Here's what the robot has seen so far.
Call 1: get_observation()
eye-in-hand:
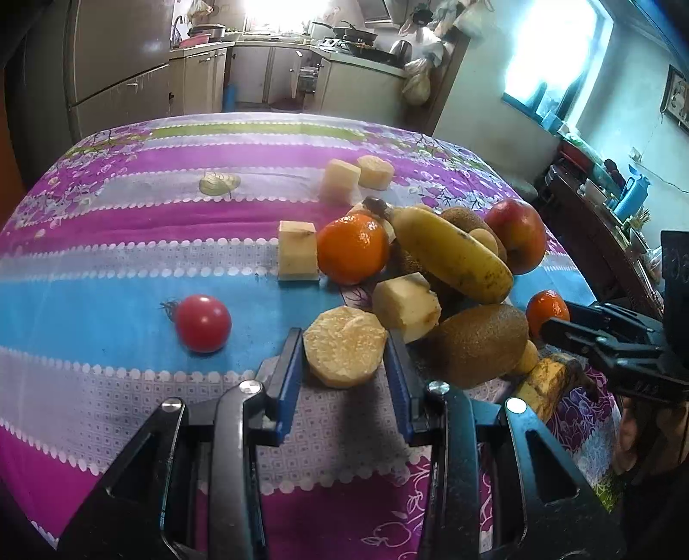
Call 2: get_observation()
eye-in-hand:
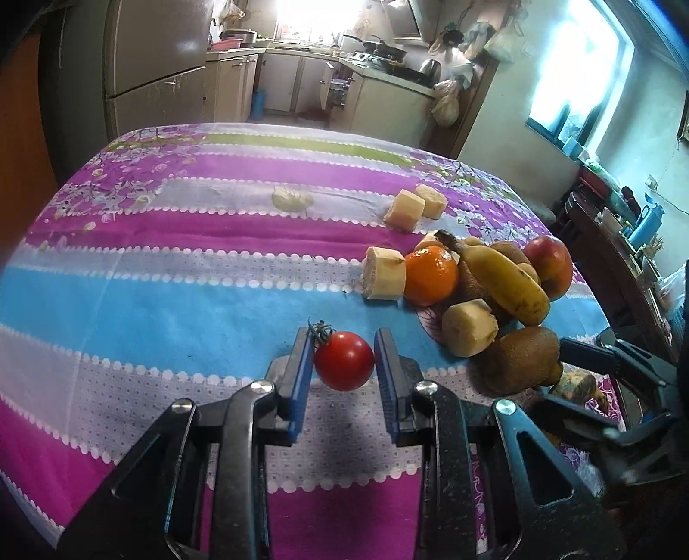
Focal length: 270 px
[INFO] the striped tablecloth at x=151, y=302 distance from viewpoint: 134 millimeters
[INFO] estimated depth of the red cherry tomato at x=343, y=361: 109 millimeters
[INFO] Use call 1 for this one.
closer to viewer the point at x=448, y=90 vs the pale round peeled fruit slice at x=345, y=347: the pale round peeled fruit slice at x=345, y=347
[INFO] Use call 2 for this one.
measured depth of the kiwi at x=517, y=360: 127 millimeters
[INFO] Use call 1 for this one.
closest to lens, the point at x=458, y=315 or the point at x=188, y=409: the point at x=188, y=409
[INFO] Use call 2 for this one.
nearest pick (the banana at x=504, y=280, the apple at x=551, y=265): the banana
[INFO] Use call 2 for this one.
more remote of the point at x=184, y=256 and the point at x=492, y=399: the point at x=184, y=256
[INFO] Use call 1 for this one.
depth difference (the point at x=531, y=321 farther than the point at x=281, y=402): 91 millimeters
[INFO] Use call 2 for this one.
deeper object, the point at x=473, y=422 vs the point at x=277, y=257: the point at x=277, y=257
